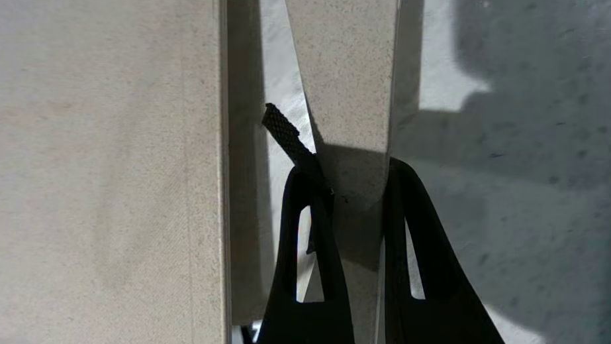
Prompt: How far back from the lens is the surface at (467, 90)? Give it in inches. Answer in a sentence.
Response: In this image, the depth of the surface at (467, 90) is roughly 4.6 inches.

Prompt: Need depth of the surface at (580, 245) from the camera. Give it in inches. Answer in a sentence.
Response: The range from the camera to the surface at (580, 245) is 4.8 inches.

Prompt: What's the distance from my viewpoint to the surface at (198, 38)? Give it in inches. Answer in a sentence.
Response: The distance between the lens and the surface at (198, 38) is 5.1 inches.

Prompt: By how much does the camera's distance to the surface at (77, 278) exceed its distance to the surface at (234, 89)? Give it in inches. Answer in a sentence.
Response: Relative to the camera, the surface at (77, 278) is deeper than the surface at (234, 89) by 1.2 inches.

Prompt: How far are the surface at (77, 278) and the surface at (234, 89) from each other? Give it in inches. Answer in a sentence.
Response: distance from the surface at (77, 278) to the surface at (234, 89) is roughly 4.0 inches

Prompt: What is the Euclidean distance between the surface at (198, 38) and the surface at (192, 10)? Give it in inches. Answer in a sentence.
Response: Taking depth into account, the surface at (198, 38) and the surface at (192, 10) are 0.3 inches apart.

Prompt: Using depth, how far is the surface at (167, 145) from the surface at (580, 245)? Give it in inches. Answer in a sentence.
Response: The straight-line distance between the surface at (167, 145) and the surface at (580, 245) is 5.2 inches.

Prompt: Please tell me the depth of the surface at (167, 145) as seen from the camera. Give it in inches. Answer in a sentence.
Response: The photo places the surface at (167, 145) at a depth of 5.7 inches.

